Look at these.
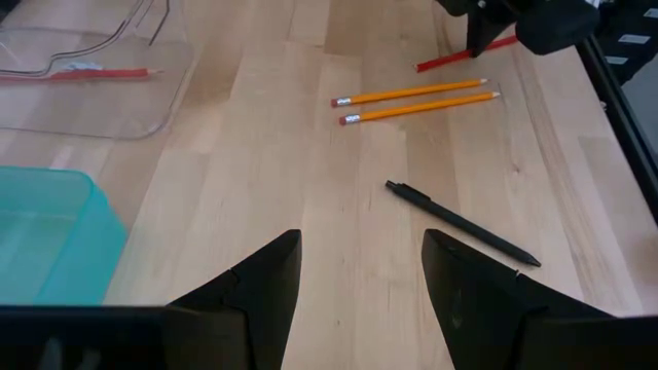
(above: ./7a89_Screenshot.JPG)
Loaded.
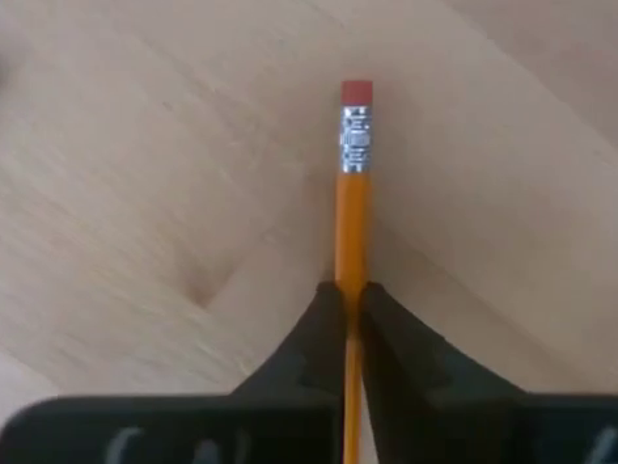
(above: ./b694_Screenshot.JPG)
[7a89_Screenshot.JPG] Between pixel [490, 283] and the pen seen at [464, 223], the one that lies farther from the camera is the pen seen at [464, 223].
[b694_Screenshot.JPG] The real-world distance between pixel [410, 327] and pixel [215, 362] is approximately four centimetres.
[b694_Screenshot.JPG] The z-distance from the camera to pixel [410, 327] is eight centimetres.
